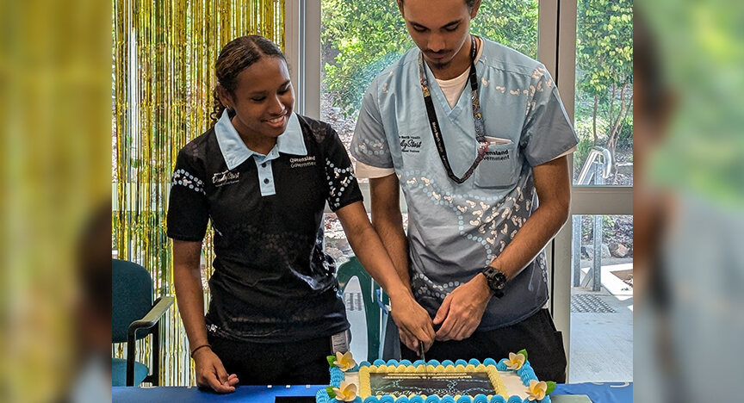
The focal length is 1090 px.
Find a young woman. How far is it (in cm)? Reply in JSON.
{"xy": [269, 232], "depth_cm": 249.3}
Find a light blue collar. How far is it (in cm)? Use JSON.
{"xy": [244, 152], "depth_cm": 251.7}
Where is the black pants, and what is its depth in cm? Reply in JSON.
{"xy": [507, 344], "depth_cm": 254.0}
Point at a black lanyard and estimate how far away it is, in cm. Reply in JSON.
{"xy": [475, 116], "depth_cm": 256.4}
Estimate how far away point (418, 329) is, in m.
2.43
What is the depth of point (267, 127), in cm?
250.5
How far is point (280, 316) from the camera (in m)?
2.50
